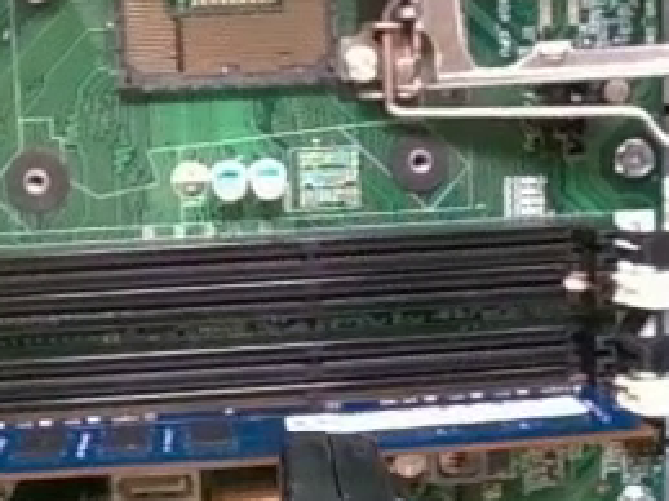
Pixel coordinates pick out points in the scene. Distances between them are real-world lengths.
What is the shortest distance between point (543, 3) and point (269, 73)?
5.5 cm

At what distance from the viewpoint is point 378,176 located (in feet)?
0.663

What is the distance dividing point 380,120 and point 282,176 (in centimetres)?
2.4

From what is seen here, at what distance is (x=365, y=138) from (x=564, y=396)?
0.062 m

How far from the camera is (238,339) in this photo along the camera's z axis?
7.83 inches

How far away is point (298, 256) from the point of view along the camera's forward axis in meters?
0.198

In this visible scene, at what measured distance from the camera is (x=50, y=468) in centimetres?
17.9

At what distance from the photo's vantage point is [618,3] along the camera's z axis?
0.663ft

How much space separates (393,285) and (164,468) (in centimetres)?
5.6

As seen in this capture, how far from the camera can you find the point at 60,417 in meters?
0.195

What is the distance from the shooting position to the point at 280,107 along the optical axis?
19.8 centimetres

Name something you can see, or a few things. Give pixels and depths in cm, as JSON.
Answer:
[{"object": "green motherboard", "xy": [24, 81], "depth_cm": 19.0}, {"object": "ram", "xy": [102, 445], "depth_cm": 18.5}]

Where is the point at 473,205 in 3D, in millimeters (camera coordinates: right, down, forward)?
(27, -9, 206)

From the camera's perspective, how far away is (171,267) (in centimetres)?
19.5

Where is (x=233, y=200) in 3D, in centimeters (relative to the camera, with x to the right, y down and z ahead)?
(-2.0, -1.0, 19.6)
